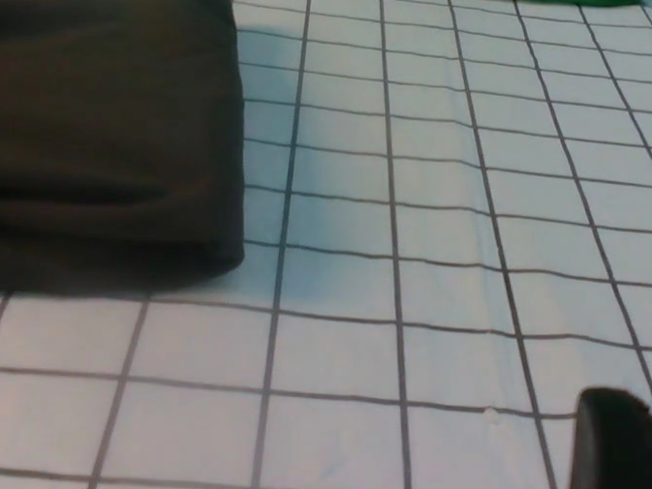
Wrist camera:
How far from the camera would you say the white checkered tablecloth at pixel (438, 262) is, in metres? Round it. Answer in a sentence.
The range from the camera to the white checkered tablecloth at pixel (438, 262) is 0.37 m.
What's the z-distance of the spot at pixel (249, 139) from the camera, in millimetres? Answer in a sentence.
In camera coordinates, the spot at pixel (249, 139) has a depth of 431 mm.
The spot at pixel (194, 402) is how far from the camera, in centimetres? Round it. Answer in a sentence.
The depth of the spot at pixel (194, 402) is 31 cm.
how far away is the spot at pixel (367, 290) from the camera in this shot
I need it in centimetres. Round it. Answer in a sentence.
The range from the camera to the spot at pixel (367, 290) is 36 cm.
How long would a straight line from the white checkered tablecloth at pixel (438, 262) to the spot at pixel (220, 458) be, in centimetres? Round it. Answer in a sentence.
The vector from the white checkered tablecloth at pixel (438, 262) to the spot at pixel (220, 458) has a length of 13 cm.
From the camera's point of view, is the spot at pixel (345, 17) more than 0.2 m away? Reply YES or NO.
YES
